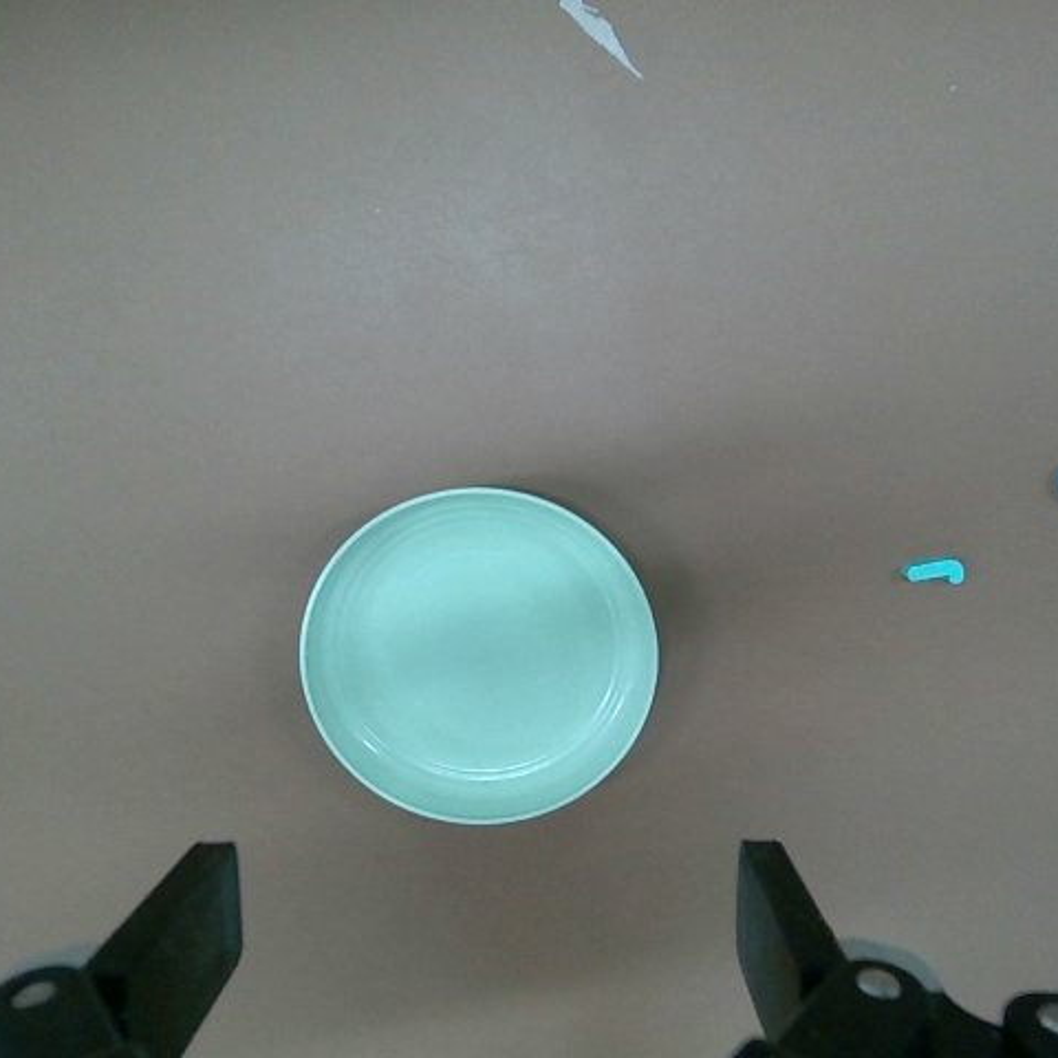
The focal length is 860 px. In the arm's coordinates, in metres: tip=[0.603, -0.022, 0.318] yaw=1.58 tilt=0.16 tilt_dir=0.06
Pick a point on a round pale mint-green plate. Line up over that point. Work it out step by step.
Round pale mint-green plate: pixel (481, 655)
Spot straight below the gripper: (519, 511)
Gap right in the picture ≈ -0.025 m
Gap up in the picture ≈ -0.087 m
Picture right, in the arm's axes = (cos(yaw), sin(yaw)) = (cos(1.58), sin(1.58)) = (-0.009, 1.000)
Picture up, in the arm's axes = (-sin(yaw), cos(yaw)) = (-1.000, -0.009)
Move = gap right × picture right + gap up × picture up = -0.025 × (-0.009, 1.000) + (-0.087) × (-1.000, -0.009) = (0.087, -0.024) m
New position = tip + move = (0.603, -0.022) + (0.087, -0.024) = (0.690, -0.046) m
Length of the move = √(0.087² + (-0.024)²) = 0.090 m
Lined up before moving (within 0.02 m)? 0.090 ≥ 0.02, so no
